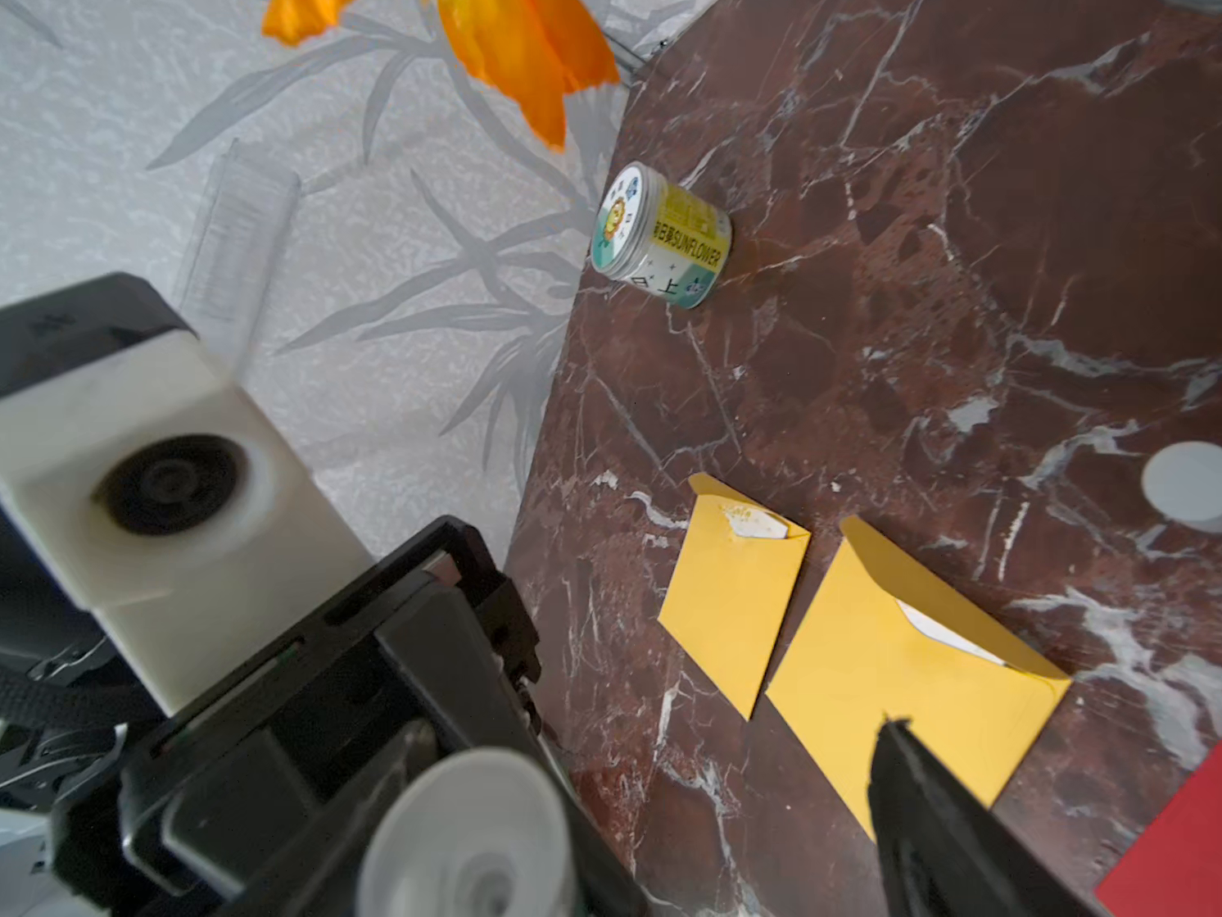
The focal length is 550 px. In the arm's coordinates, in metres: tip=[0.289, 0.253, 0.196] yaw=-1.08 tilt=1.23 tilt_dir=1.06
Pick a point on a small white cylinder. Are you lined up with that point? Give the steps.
Small white cylinder: pixel (1204, 488)
Spot straight below the gripper: (1118, 737)
Gap right in the image: about 0.050 m
Gap up in the image: about 0.063 m
Image right, in the arm's axes = (cos(yaw), sin(yaw)) = (cos(-1.08), sin(-1.08)) = (0.471, -0.882)
Image up, in the arm's axes = (-sin(yaw), cos(yaw)) = (0.882, 0.471)
Move = gap right * image right + gap up * image up = 0.050 * (0.471, -0.882) + 0.063 * (0.882, 0.471) = (0.079, -0.014) m
New position = tip + move = (0.289, 0.253) + (0.079, -0.014) = (0.368, 0.239) m
Length of the move = sqrt(0.079^2 + (-0.014)^2) = 0.080 m
Lined up (within 0.02 m)? 0.080 >= 0.02, so no
